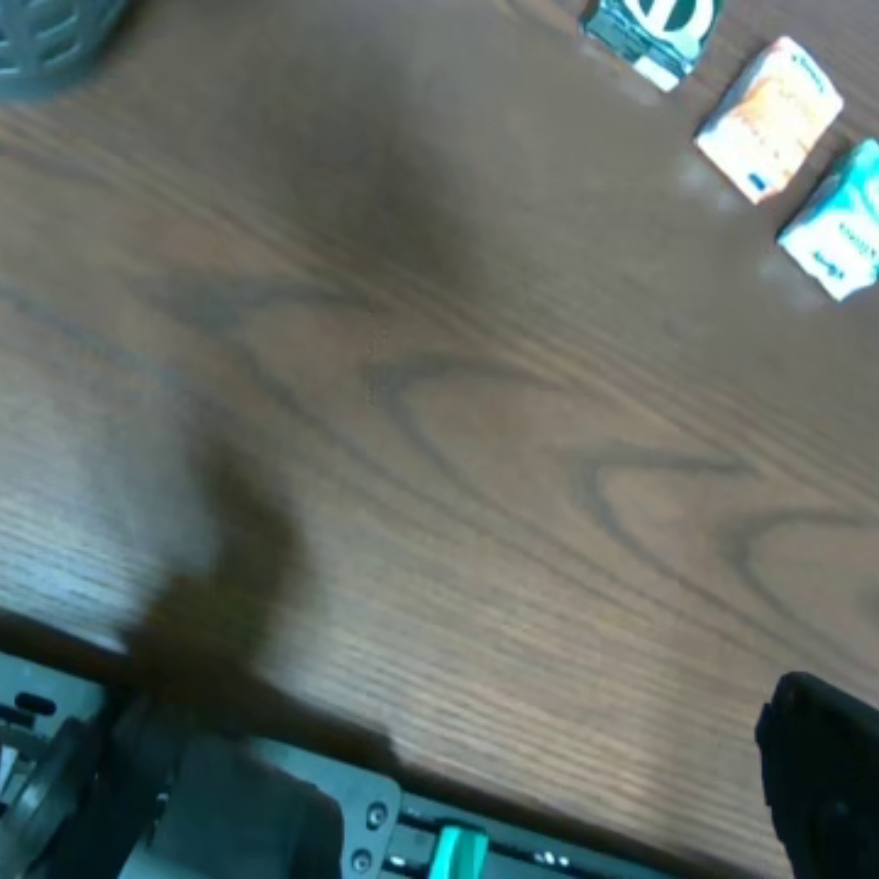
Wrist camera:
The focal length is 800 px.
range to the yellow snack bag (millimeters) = 423
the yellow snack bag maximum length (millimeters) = 75
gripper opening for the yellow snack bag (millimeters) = 53
